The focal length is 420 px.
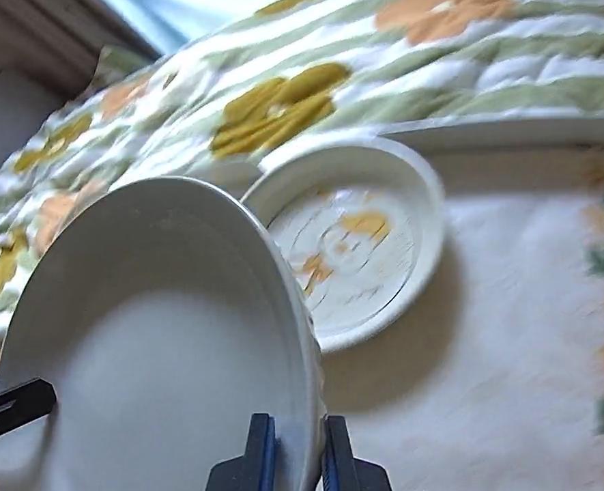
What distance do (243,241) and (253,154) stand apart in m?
0.596

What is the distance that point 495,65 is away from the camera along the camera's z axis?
1.966 feet

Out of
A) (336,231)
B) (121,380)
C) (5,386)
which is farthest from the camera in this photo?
(336,231)

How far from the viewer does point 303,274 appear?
0.310 metres

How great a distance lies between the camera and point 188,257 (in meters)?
0.165

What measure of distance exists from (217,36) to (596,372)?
1.138 meters

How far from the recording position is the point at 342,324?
0.274 metres

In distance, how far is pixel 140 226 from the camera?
0.179 meters

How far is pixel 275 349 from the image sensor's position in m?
0.132

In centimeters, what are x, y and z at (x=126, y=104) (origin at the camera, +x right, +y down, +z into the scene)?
(-51.3, -44.0, 113.5)

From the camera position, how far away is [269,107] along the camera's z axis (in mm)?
770

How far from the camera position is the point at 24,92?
4.405 feet

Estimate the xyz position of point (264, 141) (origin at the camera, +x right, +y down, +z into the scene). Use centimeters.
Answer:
(-6.4, -18.5, 72.0)

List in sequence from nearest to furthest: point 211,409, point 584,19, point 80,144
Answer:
point 211,409 → point 584,19 → point 80,144

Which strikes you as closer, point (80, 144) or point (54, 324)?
point (54, 324)

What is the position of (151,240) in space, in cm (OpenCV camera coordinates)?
(-6.6, -0.4, 17.7)

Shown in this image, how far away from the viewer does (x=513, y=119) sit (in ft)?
0.858

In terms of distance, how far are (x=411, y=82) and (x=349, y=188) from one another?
15.93 inches

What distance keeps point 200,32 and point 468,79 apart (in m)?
1.174

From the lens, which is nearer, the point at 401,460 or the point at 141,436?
the point at 141,436

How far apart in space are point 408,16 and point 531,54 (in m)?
0.278

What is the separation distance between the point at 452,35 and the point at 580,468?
725 millimetres

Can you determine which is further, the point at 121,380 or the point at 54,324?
the point at 54,324
